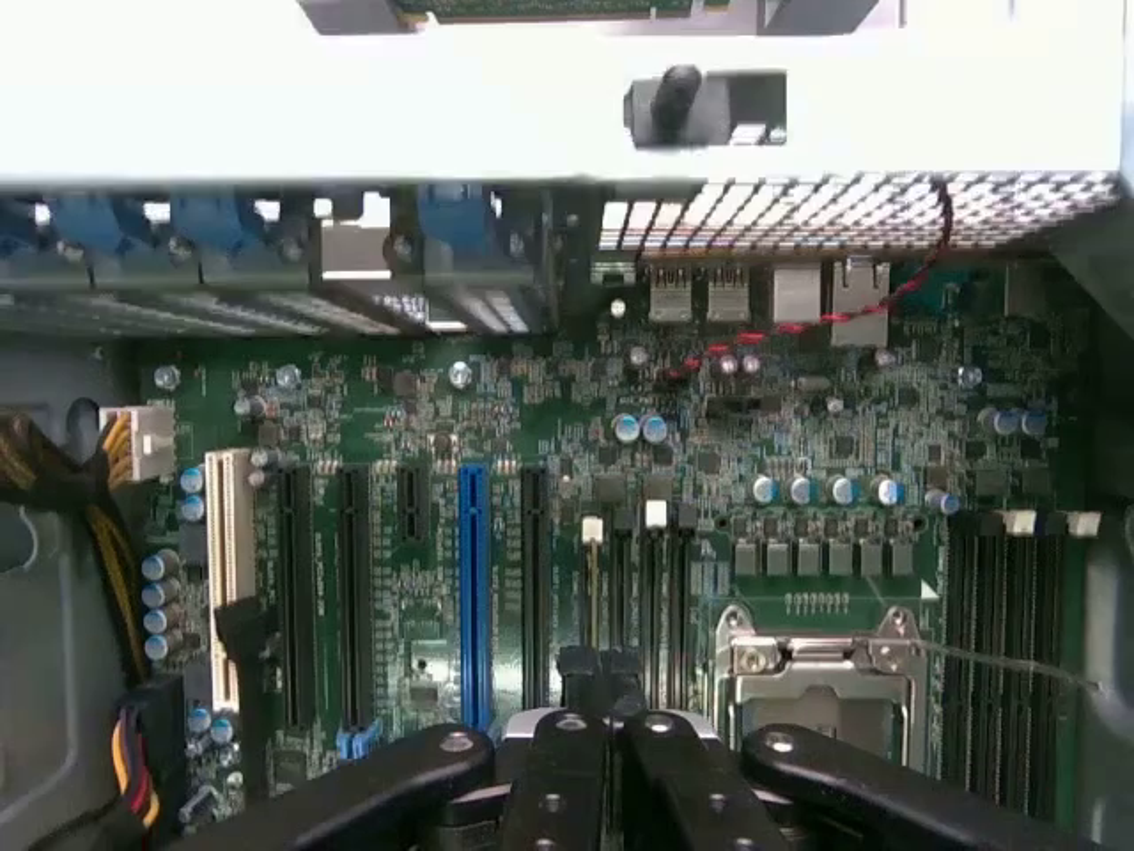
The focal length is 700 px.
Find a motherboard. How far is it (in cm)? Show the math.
Location: (447, 513)
Opposite edges: (152, 551), (1073, 540)
Size in pixels = √((1073 - 152)² + (551 - 540)²) = 921 px
Real size ≈ 31.5 cm
Distance from the camera = focal length × real size / size in pixels = 700 × 31.5 / 921 = 23.9 cm
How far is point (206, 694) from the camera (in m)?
0.238
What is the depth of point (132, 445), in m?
0.215
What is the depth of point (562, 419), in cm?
23.6
